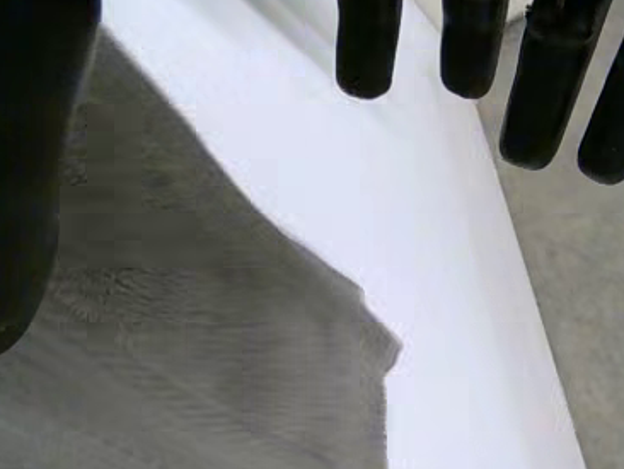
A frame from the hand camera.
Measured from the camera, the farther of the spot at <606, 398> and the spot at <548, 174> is the spot at <548, 174>.
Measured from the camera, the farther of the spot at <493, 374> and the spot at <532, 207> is the spot at <532, 207>.
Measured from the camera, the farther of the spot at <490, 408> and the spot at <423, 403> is the spot at <490, 408>.
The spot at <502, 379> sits 481 mm from the camera.
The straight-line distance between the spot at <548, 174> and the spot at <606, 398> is 244 mm.
